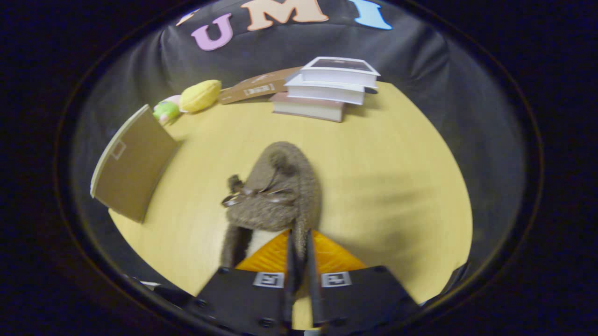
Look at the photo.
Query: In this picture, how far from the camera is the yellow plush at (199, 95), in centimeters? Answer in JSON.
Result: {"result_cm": 37.0}
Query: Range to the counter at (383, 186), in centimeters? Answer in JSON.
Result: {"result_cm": 21.4}
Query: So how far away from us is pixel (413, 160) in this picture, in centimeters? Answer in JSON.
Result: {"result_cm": 23.4}
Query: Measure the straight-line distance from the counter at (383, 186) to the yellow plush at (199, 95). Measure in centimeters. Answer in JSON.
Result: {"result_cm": 60.4}
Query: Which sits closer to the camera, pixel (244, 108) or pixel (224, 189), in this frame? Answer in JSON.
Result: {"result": "pixel (224, 189)"}
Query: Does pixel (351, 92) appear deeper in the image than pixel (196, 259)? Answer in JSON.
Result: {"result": true}
